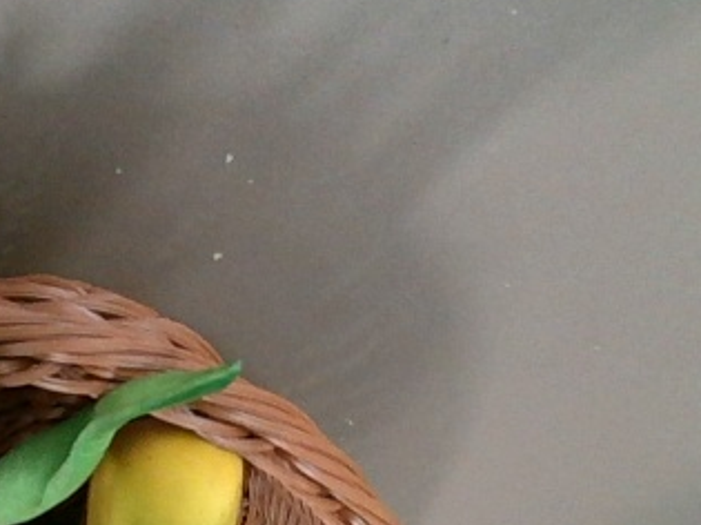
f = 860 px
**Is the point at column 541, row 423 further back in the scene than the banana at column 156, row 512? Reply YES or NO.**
YES.

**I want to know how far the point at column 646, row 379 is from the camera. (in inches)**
Close to 11.9 inches.

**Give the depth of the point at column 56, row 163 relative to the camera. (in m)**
It's roughly 0.212 metres from the lens.

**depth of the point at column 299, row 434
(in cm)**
About 19.4 centimetres.

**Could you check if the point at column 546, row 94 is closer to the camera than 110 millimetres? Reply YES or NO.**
NO.

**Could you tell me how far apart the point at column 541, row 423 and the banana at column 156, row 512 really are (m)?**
About 0.171 metres apart.

